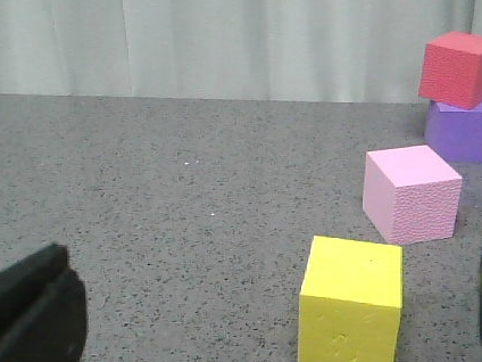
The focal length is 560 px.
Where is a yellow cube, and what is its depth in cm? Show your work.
Pixel: (349, 310)
Edges: (299, 300), (400, 314)
Size in the image = sqrt((400 - 299)^2 + (314 - 300)^2) = 102 px
True size: about 5.9 cm
Distance from the camera = focal length * true size / size in the image = 560 * 5.9 / 102 = 32.4 cm
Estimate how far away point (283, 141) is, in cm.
64.5
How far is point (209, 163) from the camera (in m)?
0.596
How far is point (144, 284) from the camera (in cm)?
42.7
